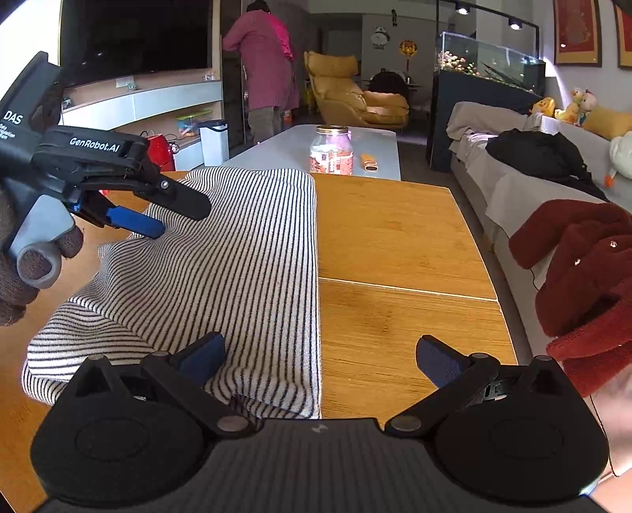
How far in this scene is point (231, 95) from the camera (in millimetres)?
2534

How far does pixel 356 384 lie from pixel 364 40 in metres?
6.518

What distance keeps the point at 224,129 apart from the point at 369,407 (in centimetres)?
248.9

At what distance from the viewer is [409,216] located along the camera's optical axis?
0.337m

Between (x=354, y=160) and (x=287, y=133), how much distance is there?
1.945ft

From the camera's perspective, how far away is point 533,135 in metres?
1.001

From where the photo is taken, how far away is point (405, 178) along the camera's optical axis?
2.043 m

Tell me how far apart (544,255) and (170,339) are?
891 mm

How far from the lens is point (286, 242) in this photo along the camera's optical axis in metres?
0.214

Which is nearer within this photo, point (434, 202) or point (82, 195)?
point (82, 195)

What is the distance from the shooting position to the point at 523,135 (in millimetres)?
1032

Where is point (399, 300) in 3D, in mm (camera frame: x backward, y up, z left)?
(-218, -25, -60)

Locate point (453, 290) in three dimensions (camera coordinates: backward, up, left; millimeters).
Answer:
(-226, -19, -110)

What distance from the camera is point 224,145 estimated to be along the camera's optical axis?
222.8cm

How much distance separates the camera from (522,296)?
0.819 meters

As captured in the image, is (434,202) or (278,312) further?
(434,202)

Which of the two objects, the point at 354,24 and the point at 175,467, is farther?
the point at 354,24

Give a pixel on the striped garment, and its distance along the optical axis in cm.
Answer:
(245,268), 19.6 cm
